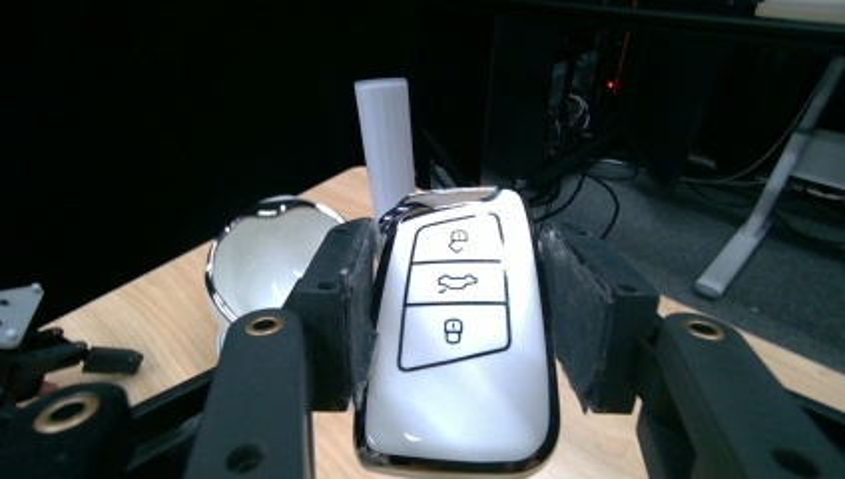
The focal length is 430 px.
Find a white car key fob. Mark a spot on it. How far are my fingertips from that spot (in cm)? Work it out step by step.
Where the fingertips would meet: pixel (455, 272), depth: about 11.2 cm
White car key fob: pixel (455, 414), depth: about 8.2 cm
Forward = object depth - fingertip depth = 8.2 - 11.2 = -3.0 cm
Right of the fingertips: about -0.2 cm
Down from the fingertips: about 2.5 cm
Distance = sqrt(forward^2 + right^2 + down^2) = sqrt((-3.0)^2 + (-0.2)^2 + 2.5^2) = 3.9 cm
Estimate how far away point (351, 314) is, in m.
0.077
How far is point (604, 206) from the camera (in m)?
1.596
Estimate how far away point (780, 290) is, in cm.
121.8
